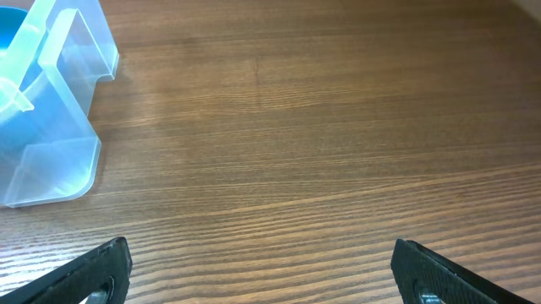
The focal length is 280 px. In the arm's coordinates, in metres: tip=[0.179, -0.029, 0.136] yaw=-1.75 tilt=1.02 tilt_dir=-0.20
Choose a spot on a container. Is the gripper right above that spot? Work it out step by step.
Container: at (59, 57)
Spot straight below the gripper: (261, 298)
Error right in the image ≈ -0.180 m
Error up in the image ≈ 0.176 m
Image right, in the arm's axes = (cos(yaw), sin(yaw)) = (cos(-1.75), sin(-1.75)) = (-0.178, -0.984)
Image up, in the arm's axes = (-sin(yaw), cos(yaw)) = (0.984, -0.178)
Move = error right * image right + error up * image up = -0.180 * (-0.178, -0.984) + 0.176 * (0.984, -0.178) = (0.205, 0.146) m
New position = tip + move = (0.179, -0.029) + (0.205, 0.146) = (0.384, 0.117) m
Length of the move = sqrt(0.205^2 + 0.146^2) = 0.252 m
Lined up (within 0.02 m)? 0.252 >= 0.02, so no
